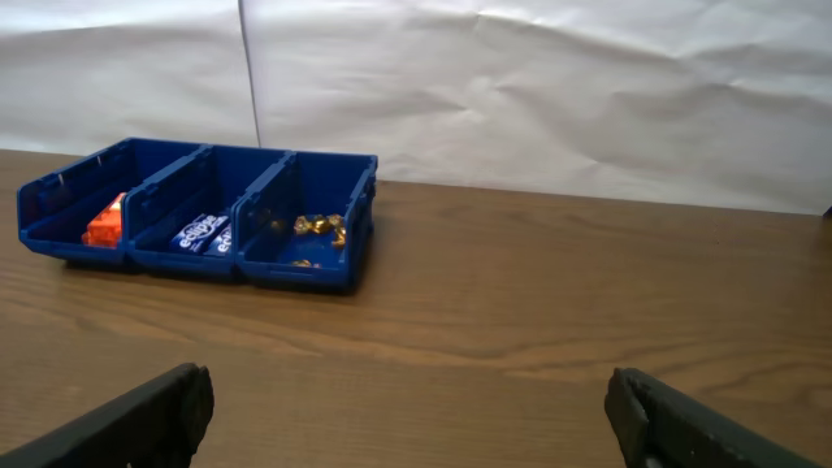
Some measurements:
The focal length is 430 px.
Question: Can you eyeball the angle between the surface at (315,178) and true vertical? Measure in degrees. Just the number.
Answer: 4

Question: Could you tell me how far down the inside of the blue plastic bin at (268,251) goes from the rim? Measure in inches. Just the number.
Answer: 3.2

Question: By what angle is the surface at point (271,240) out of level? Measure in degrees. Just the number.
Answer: 87

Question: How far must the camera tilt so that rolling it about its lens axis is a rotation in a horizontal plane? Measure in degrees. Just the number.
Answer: 60

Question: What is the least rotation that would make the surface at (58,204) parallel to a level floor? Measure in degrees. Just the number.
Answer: 87

